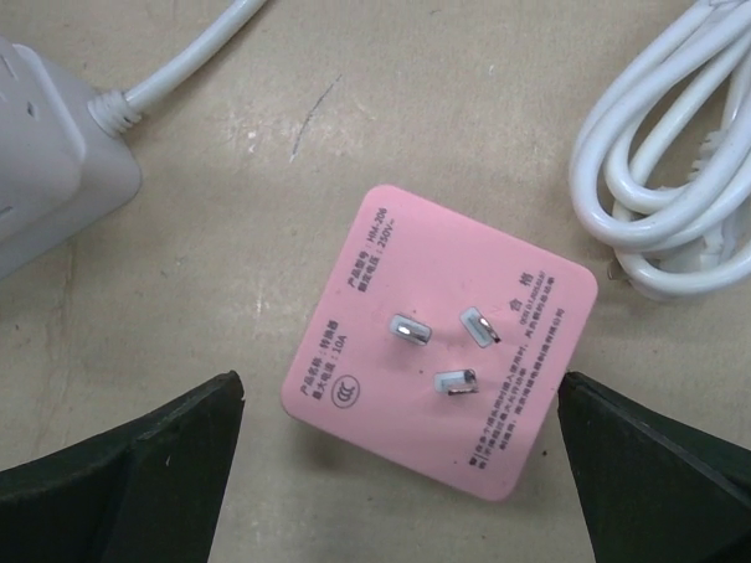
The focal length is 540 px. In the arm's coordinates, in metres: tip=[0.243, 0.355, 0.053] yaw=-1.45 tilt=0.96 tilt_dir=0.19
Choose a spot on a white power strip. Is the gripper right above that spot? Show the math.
White power strip: pixel (4, 166)
Going straight down, the gripper lands at: (400, 400)
Gap right in the image ≈ -0.097 m
Gap up in the image ≈ 0.058 m
Image right, in the arm's axes = (cos(yaw), sin(yaw)) = (cos(-1.45), sin(-1.45)) = (0.121, -0.993)
Image up, in the arm's axes = (-sin(yaw), cos(yaw)) = (0.993, 0.121)
Move = gap right × image right + gap up × image up = -0.097 × (0.121, -0.993) + 0.058 × (0.993, 0.121) = (0.046, 0.103) m
New position = tip + move = (0.243, 0.355) + (0.046, 0.103) = (0.289, 0.458) m
Length of the move = √(0.046² + 0.103²) = 0.113 m
Lined up (within 0.02 m)? 0.113 ≥ 0.02, so no
